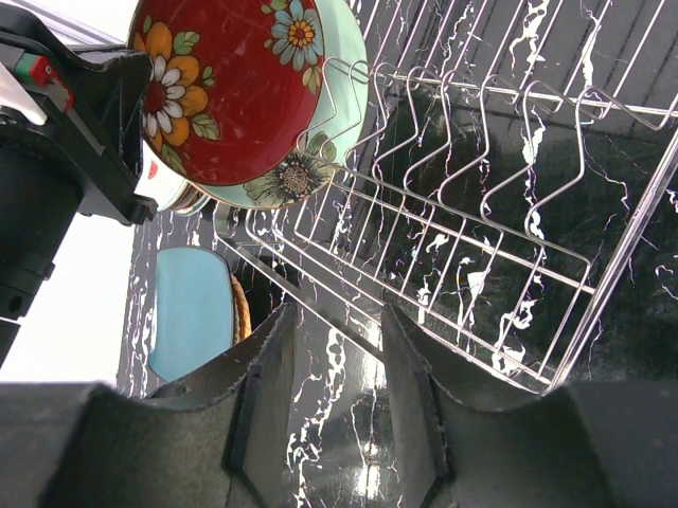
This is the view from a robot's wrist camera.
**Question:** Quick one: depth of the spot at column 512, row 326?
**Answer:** Depth: 30.2 centimeters.

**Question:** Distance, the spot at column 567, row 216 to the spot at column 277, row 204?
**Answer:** Just about 23.6 centimeters.

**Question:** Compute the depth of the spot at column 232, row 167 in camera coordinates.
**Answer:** Its depth is about 32.8 centimeters.

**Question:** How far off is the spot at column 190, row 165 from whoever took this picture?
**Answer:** Approximately 30.4 centimeters.

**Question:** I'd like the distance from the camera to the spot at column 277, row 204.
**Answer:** Maybe 38.0 centimeters.

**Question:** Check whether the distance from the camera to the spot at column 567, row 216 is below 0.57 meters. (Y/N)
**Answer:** Y.

